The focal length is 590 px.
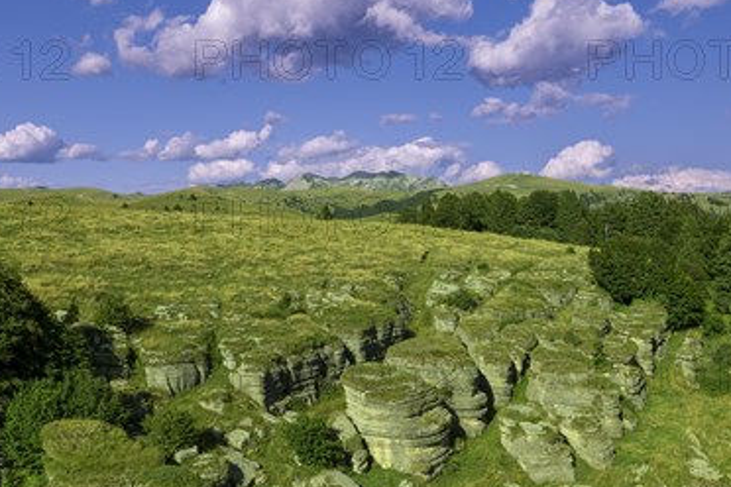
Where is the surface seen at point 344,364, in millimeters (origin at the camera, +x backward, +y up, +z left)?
(-41037, -8543, 1396)

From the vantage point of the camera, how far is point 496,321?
4812 centimetres

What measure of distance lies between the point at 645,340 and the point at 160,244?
57277 mm

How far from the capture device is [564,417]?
37.2 m

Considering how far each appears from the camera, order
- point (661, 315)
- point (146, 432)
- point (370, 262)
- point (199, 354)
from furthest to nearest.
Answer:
1. point (370, 262)
2. point (661, 315)
3. point (199, 354)
4. point (146, 432)

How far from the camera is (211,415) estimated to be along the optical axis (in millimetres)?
34082

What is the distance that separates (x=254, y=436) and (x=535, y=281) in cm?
3820

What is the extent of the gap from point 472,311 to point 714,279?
1766 inches

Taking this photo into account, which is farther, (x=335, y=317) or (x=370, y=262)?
(x=370, y=262)

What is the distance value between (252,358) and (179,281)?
22.1 meters

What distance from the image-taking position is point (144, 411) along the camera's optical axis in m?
34.2

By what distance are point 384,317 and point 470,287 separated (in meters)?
17.0

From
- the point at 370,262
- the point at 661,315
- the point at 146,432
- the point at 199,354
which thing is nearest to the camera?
the point at 146,432

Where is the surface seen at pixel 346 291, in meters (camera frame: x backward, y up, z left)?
(-53.60, -4.50, 1.63)

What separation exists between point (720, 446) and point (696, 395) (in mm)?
8195

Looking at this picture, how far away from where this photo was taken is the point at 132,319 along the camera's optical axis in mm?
43169

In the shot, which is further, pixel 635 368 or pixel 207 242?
pixel 207 242

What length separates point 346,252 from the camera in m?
76.5

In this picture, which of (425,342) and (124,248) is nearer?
(425,342)

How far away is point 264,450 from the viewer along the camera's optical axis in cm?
3229

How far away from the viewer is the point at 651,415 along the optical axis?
41.0m

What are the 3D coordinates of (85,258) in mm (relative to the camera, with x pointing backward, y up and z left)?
(-64225, -1746, 29802)

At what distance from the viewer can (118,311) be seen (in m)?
41.4
